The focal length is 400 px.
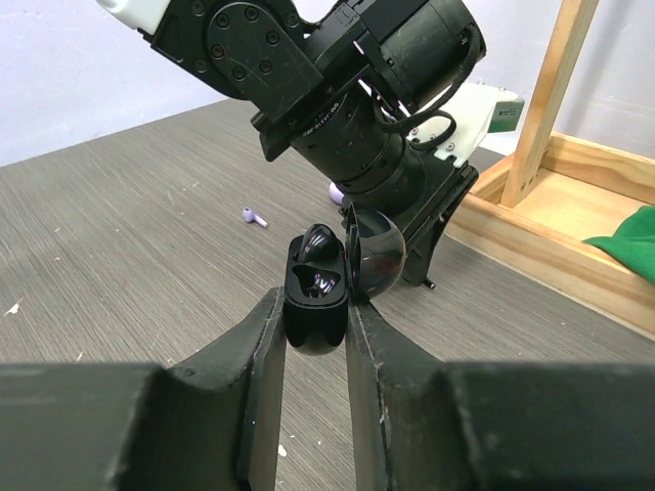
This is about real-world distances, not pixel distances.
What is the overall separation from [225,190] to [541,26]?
0.458 metres

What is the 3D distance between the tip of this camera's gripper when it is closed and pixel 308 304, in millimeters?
30

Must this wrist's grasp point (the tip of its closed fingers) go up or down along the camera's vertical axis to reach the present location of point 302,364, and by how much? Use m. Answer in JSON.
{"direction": "down", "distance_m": 0.071}

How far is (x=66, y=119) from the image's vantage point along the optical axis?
2.120 ft

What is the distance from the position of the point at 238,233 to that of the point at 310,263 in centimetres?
32.0

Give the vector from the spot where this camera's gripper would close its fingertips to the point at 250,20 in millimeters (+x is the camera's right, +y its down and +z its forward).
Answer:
(-31, -123, 34)

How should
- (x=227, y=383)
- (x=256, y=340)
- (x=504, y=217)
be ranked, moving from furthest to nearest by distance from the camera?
(x=504, y=217), (x=256, y=340), (x=227, y=383)

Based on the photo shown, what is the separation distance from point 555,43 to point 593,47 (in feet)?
0.586

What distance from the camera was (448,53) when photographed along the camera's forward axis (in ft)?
0.702

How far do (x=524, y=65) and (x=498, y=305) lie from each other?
0.376m

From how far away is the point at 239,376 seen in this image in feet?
0.230

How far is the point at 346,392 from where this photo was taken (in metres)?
0.295

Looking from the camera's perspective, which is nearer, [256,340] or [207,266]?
[256,340]

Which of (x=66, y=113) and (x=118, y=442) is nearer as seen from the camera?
(x=118, y=442)

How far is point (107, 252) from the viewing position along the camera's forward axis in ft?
1.376

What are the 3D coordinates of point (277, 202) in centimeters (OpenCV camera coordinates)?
(-5.4, -5.9, 49.1)

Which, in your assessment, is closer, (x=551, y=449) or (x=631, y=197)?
(x=551, y=449)

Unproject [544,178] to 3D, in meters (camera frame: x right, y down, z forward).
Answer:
(0.291, -0.094, 0.521)

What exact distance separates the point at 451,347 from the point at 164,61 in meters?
0.688

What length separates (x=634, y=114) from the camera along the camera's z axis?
482 mm

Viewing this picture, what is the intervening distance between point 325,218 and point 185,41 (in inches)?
11.51

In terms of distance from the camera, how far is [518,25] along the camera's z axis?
1.737ft

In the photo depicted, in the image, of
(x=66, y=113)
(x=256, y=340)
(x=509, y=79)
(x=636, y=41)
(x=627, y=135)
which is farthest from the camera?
(x=66, y=113)

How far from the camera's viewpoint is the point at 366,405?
79 mm

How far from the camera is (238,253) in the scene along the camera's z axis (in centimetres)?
41.7

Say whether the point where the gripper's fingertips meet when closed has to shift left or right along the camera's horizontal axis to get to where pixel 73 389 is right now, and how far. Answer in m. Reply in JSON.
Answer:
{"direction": "left", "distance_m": 0.018}

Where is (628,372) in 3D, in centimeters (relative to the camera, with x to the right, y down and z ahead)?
(2.6, 1.0, 3.3)
